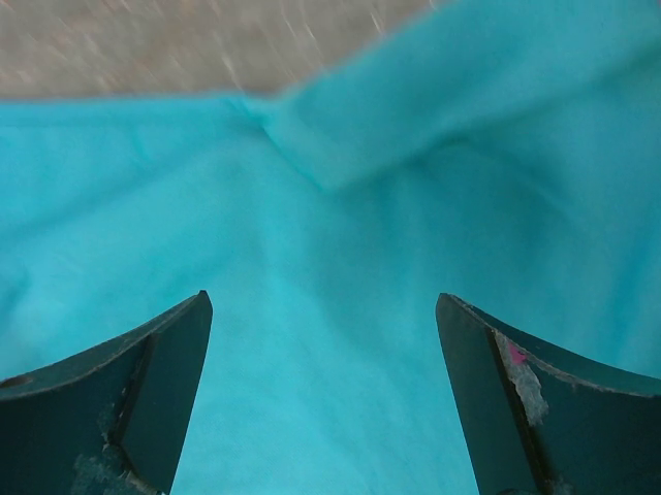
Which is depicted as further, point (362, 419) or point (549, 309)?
point (362, 419)

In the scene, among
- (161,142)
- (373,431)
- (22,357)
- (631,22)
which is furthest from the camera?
(22,357)

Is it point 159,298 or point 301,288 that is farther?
point 159,298

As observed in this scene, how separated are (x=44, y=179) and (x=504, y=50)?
25.9 centimetres

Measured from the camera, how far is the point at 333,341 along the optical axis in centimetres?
19.6

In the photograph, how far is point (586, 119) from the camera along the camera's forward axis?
0.504 ft

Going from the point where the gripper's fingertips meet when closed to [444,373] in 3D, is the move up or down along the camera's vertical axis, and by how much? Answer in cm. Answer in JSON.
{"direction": "down", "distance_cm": 3.6}

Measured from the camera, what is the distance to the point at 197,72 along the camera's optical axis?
0.205 metres

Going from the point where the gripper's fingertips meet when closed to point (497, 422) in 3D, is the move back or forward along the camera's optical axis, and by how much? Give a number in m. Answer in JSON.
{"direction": "back", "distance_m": 0.049}

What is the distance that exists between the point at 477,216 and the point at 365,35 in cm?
9.4

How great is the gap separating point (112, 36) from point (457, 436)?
0.890 feet

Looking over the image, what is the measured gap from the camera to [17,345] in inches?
10.41

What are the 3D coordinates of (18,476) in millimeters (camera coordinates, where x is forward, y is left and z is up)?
(61, 47, -35)

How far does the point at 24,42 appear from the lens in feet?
0.783

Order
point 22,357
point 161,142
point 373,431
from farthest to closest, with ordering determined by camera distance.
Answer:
point 22,357
point 161,142
point 373,431

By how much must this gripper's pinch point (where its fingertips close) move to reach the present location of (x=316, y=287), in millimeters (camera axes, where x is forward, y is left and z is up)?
(47, 4, 2)

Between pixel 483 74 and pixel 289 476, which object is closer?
pixel 483 74

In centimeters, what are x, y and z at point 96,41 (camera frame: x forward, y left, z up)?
(22.3, 12.9, 11.6)

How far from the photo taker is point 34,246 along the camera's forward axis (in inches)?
9.85

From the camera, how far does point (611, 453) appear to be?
0.197 feet

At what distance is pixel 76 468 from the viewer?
7.1 cm

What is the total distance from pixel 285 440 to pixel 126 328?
113 mm

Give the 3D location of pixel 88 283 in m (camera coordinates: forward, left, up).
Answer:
(0.241, 0.144, -0.021)

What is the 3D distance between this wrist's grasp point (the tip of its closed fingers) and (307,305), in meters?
0.050

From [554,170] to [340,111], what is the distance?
0.305 feet

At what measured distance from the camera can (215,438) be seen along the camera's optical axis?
0.733 feet

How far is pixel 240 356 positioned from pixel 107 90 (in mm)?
165
